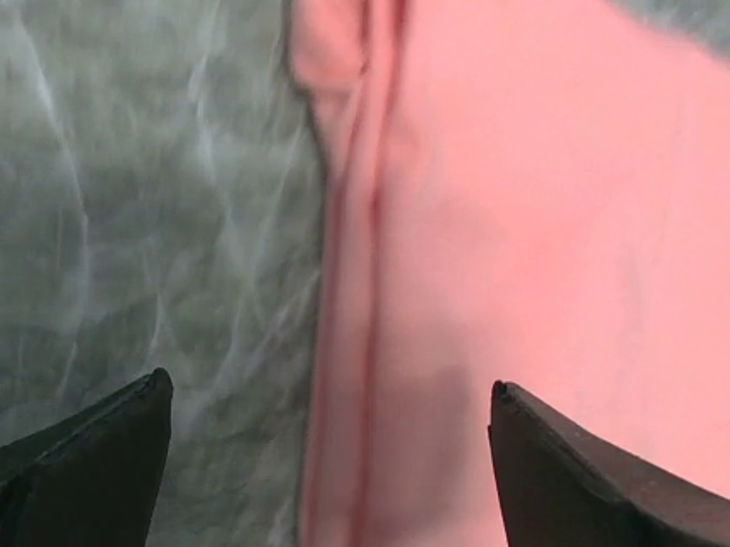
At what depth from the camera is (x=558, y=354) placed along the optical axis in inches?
8.32

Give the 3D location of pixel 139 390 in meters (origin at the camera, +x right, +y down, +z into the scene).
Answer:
(-0.046, 0.024, 0.133)

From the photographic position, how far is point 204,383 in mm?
162

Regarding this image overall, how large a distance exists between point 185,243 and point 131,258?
1.3 cm

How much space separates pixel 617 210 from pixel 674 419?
0.292ft

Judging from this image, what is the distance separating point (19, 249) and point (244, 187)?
54 millimetres

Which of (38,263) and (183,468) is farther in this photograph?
(183,468)

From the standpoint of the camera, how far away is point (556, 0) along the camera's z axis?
0.668 feet

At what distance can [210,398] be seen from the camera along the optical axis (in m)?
0.163

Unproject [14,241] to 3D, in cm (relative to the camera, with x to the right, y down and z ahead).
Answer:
(-7.3, -0.7, 13.7)

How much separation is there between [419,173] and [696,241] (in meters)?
0.141

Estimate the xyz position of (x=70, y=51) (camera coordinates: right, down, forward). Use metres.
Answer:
(-0.063, -0.047, 0.142)

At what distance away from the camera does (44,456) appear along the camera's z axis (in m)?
0.094

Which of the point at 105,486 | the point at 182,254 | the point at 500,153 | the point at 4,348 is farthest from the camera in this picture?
the point at 500,153

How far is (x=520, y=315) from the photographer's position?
20.1cm

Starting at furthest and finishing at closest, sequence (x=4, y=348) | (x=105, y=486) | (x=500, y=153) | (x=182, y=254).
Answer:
(x=500, y=153), (x=182, y=254), (x=4, y=348), (x=105, y=486)

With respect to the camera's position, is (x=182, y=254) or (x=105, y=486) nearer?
(x=105, y=486)

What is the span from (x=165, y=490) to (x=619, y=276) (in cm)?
16.1

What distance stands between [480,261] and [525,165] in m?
0.033

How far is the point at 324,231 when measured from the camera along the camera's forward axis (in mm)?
181

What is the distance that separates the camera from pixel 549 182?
8.07 inches

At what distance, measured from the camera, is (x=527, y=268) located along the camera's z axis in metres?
0.202
